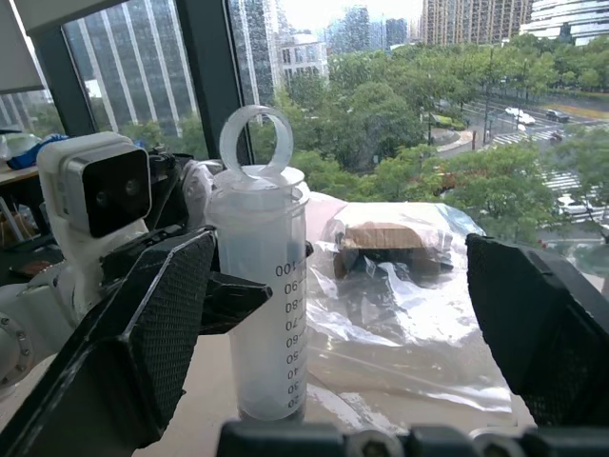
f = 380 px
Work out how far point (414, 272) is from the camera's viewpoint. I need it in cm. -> 44.7 centimetres
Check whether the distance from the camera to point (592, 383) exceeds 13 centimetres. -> no
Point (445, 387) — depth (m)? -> 0.336 metres
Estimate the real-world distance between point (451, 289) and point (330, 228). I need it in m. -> 0.175 metres
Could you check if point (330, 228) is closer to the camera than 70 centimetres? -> yes
